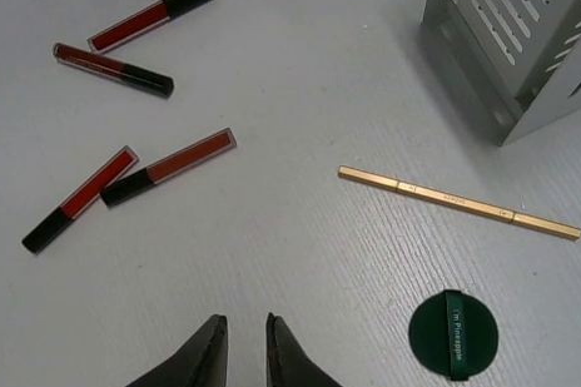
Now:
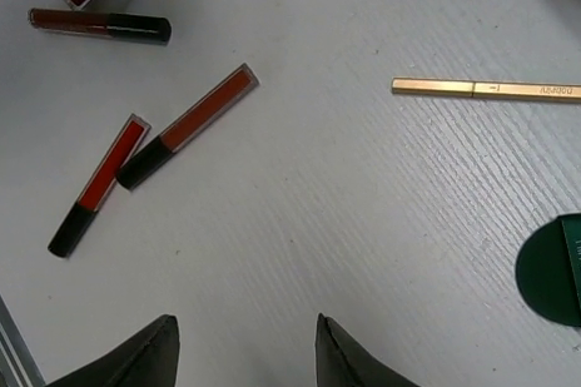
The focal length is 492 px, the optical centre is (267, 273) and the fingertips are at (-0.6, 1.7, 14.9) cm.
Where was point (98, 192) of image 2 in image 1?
[80, 202]
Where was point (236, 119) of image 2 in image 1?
[212, 169]
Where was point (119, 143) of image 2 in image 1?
[109, 166]
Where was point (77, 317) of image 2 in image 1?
[32, 308]
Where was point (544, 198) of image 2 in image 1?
[436, 275]
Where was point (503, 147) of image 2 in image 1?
[413, 232]
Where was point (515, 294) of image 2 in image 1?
[406, 345]
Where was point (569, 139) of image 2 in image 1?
[459, 236]
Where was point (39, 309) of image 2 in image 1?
out of view
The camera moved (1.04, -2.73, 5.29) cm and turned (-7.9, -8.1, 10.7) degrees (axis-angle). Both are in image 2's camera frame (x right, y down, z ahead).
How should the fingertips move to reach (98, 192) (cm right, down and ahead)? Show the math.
Same point in image 1: (80, 202)
Lens distortion: small
Without the rotation = (80, 202) rotated by (7.9, 8.1, -10.7) degrees = (136, 165)
Shift in x = 136 - 98 = 38 px
Pixels from centre = 136 - 267 = -131 px
Depth = (focal length * move right - pixels from centre * move ahead) / shift = (492 * 1.04 - (-131) * 5.29) / 38 = (511.68 - (-692.99)) / 38 = 1204.67 / 38 = 31.7 cm
Right of the camera = (x - centre x) * depth / focal length = (98 - 267) * 31.7 / 492 = -10.9 cm
Down from the camera = (y - centre y) * depth / focal length = (192 - 273) * 31.7 / 492 = -5.2 cm
Offset = (right, down, depth) - fingertips = (-10.9, -5.2, 31.7) - (-0.6, 1.7, 14.9) = (-10.3, -6.9, 16.8) cm
Between the fingers? no
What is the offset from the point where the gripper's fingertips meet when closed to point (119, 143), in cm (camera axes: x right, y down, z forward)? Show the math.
Same point in image 1: (109, 166)
Lens distortion: small
Without the rotation = (109, 166) rotated by (7.9, 8.1, -10.7) degrees = (155, 123)
Shift in x = 155 - 119 = 36 px
Pixels from centre = 155 - 267 = -112 px
Depth = (focal length * move right - pixels from centre * move ahead) / shift = (492 * 1.04 - (-112) * 5.29) / 36 = (511.68 - (-592.48)) / 36 = 1104.16 / 36 = 30.7 cm
Right of the camera = (x - centre x) * depth / focal length = (119 - 267) * 30.7 / 492 = -9.2 cm
Down from the camera = (y - centre y) * depth / focal length = (143 - 273) * 30.7 / 492 = -8.1 cm
Offset = (right, down, depth) - fingertips = (-9.2, -8.1, 30.7) - (-0.6, 1.7, 14.9) = (-8.6, -9.8, 15.8) cm
Between the fingers? no
